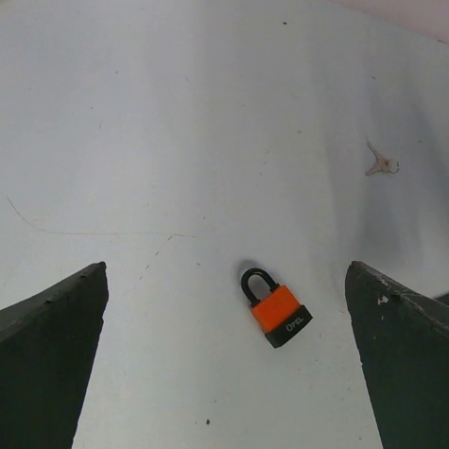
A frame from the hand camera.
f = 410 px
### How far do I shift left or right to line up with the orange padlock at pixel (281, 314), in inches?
right: 1.9 inches

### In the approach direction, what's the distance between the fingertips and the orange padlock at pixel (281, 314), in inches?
3.6 inches

